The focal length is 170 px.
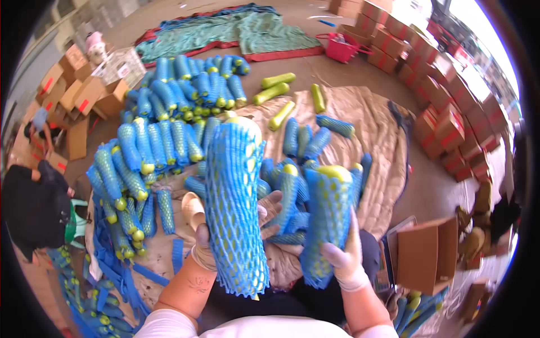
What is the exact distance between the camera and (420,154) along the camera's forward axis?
2.685ft

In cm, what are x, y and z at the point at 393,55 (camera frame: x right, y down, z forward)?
(110.1, -91.4, 92.7)

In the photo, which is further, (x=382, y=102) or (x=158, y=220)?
(x=382, y=102)

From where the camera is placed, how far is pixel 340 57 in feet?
3.52

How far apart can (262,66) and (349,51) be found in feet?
2.30

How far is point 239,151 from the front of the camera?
0.585 ft

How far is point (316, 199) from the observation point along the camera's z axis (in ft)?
0.81

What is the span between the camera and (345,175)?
0.25 meters

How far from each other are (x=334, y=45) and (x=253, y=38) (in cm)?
69.8

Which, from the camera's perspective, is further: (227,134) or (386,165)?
(386,165)

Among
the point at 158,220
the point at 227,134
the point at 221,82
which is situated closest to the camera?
the point at 227,134

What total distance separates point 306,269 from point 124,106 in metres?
1.43

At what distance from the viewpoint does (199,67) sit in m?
0.92

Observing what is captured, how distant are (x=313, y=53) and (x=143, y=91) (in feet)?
4.21

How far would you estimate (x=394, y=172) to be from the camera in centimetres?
73.2

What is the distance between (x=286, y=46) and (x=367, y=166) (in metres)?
1.17

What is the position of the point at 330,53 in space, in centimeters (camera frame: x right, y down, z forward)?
(53.6, -87.8, 109.7)

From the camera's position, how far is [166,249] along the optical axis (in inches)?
25.13

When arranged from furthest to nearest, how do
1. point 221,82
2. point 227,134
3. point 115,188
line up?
point 221,82
point 115,188
point 227,134

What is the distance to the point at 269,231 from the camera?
0.30m

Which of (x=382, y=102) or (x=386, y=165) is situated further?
(x=382, y=102)

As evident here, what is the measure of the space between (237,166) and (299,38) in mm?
1604

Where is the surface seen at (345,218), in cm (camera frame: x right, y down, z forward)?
(13.1, 8.6, 24.0)
